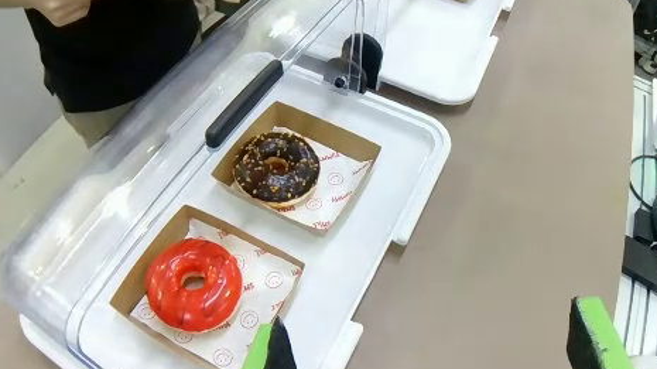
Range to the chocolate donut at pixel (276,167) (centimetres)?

Approximately 53.4 centimetres.

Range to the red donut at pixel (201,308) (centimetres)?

Approximately 42.1 centimetres.

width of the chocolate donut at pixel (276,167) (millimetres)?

Approximately 90 millimetres.

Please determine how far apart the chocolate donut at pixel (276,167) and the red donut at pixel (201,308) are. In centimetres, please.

Approximately 17.5 centimetres.

